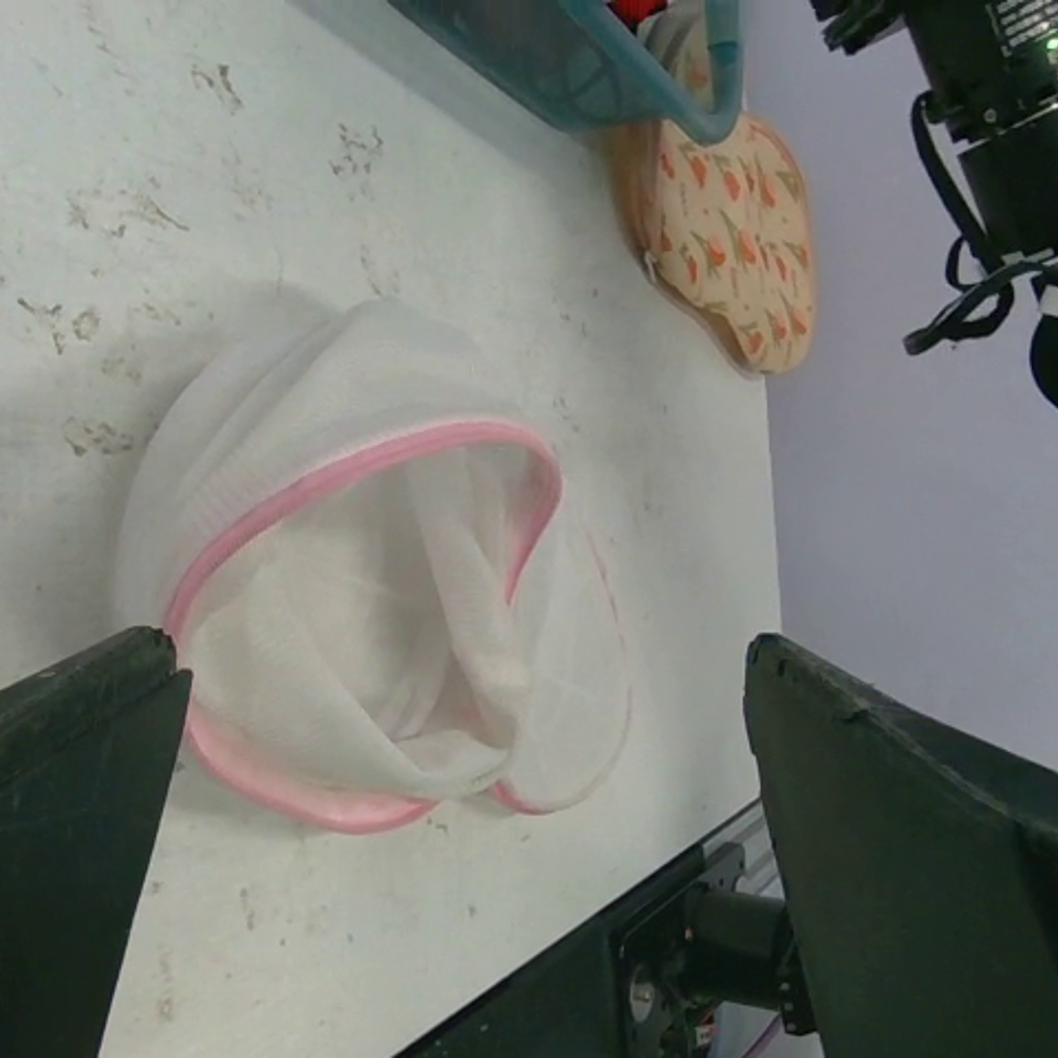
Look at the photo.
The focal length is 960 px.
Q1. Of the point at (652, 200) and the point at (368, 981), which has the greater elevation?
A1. The point at (652, 200) is higher.

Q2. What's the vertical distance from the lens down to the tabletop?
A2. The camera is at 9 in.

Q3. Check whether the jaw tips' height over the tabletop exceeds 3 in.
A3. Yes

